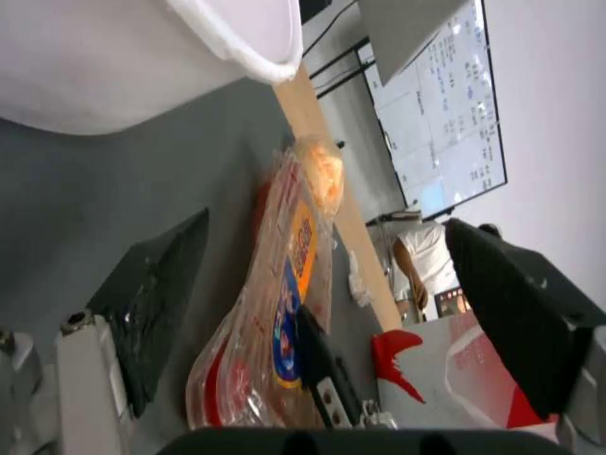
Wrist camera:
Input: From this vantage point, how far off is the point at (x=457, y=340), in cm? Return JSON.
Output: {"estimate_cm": 43.3}
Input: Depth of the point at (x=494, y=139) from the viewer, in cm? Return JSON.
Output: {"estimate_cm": 281.1}
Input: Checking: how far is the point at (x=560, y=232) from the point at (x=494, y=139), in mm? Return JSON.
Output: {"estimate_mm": 1262}
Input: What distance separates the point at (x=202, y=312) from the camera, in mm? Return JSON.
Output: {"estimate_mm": 169}
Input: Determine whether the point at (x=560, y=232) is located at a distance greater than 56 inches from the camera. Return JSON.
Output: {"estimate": true}
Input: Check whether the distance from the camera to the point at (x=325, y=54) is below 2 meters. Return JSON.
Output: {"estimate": false}
